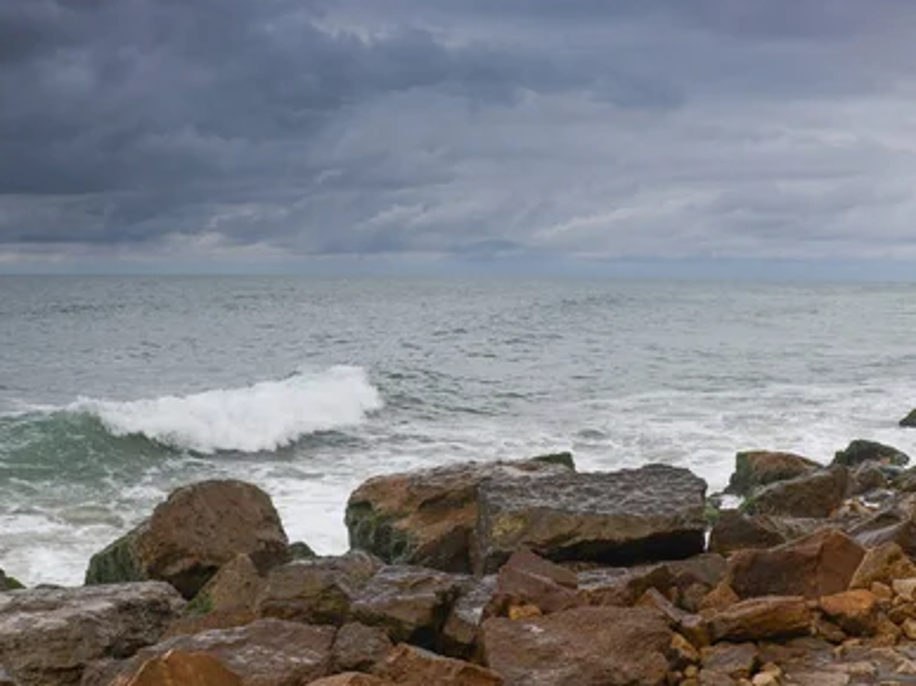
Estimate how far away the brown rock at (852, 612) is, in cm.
634.4
